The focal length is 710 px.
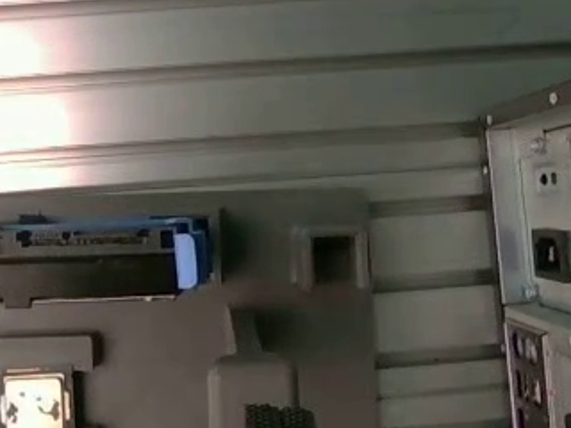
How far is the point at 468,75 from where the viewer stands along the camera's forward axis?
0.386m

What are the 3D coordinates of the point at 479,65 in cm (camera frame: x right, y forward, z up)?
(10.5, 38.6, 8.1)

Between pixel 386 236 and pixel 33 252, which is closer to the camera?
pixel 33 252

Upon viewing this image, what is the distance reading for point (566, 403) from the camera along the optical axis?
0.318 metres

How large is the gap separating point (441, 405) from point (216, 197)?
0.162m

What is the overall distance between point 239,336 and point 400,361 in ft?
0.424

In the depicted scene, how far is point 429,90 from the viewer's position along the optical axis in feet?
1.259

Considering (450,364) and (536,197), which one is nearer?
(536,197)

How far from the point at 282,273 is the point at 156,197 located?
0.078m

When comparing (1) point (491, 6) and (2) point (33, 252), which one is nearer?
(2) point (33, 252)

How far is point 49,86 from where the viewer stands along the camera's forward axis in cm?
36.6

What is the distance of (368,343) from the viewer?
1.238ft

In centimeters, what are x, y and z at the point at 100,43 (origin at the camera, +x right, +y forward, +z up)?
(-9.9, 36.7, 9.1)

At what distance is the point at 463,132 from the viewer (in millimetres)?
386

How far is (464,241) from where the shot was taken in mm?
386

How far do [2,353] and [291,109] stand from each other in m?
0.195

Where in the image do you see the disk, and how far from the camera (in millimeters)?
[29,248], 216 millimeters

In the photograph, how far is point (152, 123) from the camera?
370 mm
